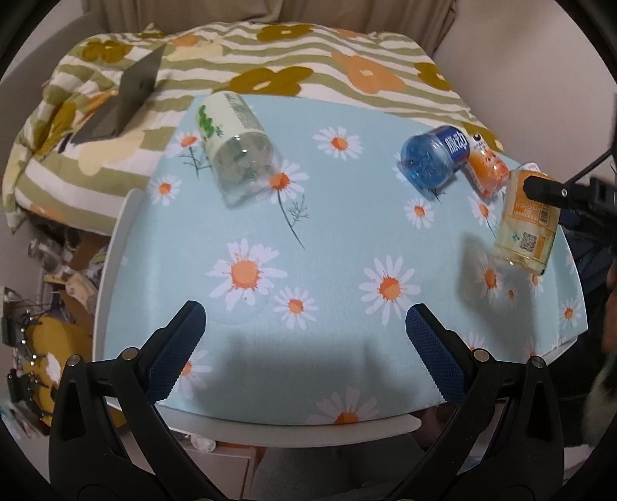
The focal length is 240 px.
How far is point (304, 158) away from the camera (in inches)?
10.24

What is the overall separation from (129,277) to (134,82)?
0.61 metres

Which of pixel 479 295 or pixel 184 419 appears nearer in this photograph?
pixel 184 419

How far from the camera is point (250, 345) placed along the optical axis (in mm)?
175

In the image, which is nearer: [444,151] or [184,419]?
[184,419]

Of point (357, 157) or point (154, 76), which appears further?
point (154, 76)

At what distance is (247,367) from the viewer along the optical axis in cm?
16.7

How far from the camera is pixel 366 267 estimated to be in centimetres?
21.7

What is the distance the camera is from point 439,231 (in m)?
0.25

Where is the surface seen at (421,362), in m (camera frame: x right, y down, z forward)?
(0.108, 0.119, 0.183)

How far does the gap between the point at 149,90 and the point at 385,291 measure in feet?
2.88

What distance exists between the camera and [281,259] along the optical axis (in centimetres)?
21.0

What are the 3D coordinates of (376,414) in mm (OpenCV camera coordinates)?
(61, 155, 158)

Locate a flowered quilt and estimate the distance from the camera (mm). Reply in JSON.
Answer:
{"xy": [270, 58], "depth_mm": 684}

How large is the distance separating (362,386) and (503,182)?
12.33 inches

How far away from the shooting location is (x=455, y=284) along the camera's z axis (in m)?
0.22

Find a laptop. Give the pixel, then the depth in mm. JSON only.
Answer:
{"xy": [127, 100], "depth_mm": 430}

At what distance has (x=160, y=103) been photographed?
0.55 m

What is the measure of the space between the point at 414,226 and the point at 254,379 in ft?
0.72
